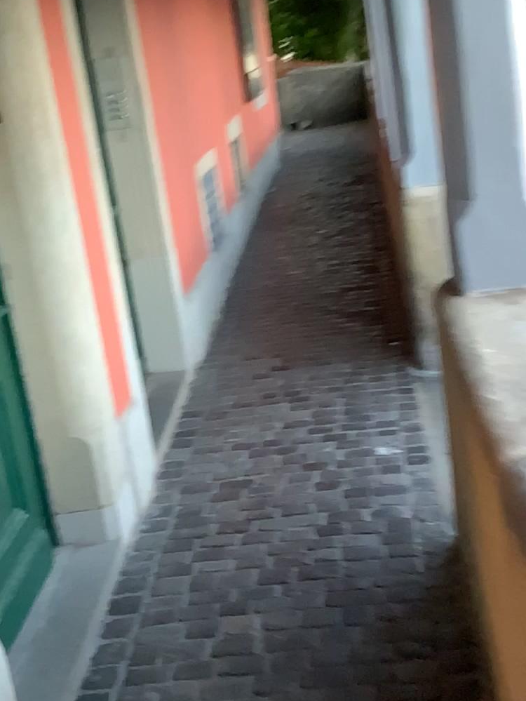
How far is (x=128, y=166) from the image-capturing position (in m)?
4.58

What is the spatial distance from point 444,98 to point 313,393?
2038 millimetres

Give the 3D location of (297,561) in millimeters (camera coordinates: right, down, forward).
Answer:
(94, 576, 3052)

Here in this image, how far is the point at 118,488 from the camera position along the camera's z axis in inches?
131

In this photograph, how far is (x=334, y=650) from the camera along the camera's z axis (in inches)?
102

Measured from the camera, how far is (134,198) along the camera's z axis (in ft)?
15.1

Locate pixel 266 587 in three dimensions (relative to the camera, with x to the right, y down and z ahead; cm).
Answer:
(1, 62, 293)

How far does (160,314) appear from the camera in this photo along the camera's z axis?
15.7 ft

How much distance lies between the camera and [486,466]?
180 centimetres

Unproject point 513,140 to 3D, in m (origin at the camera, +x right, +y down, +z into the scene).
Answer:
(0.57, -0.48, 2.57)

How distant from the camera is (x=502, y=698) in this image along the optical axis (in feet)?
6.73

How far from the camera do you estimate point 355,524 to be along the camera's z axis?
3225 millimetres

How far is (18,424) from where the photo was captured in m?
3.11
